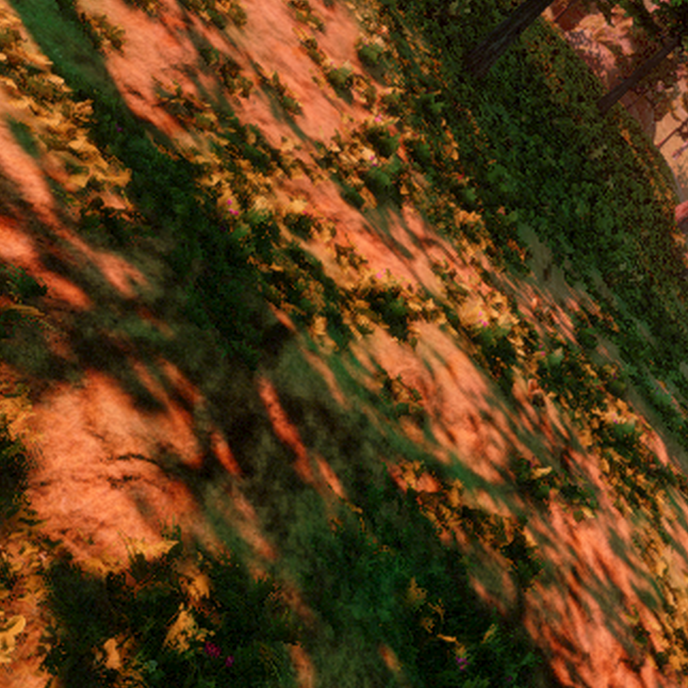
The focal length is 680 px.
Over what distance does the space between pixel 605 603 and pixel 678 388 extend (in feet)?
34.0

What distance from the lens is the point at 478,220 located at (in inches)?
515

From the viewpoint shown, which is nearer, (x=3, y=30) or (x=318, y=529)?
(x=318, y=529)

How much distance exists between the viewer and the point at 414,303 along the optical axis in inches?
348

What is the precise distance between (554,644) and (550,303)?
8.11 meters

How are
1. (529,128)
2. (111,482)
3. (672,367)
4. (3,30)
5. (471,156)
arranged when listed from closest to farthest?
(111,482)
(3,30)
(471,156)
(672,367)
(529,128)

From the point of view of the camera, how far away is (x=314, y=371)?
645 cm

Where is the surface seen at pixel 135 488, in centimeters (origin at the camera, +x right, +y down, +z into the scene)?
(-118, 84, 415)

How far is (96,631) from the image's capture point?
11.2 ft

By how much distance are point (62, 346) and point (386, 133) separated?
8.15m

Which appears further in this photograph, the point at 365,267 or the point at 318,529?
the point at 365,267

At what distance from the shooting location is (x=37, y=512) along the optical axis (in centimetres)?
357

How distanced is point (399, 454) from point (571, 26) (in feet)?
159

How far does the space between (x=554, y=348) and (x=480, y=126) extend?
6.80 m

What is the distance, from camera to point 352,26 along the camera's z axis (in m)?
13.5

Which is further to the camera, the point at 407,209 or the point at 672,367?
the point at 672,367

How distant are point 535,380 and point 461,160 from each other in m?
6.00

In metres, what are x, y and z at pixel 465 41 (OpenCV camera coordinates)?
(3.28, -7.98, 17.82)

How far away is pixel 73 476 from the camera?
154 inches

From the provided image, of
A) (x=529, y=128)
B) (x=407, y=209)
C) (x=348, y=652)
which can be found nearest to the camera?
(x=348, y=652)

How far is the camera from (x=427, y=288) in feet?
31.4

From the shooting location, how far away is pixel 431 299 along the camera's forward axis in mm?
9225

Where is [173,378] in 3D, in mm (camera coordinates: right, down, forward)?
(-1172, 244, 5035)
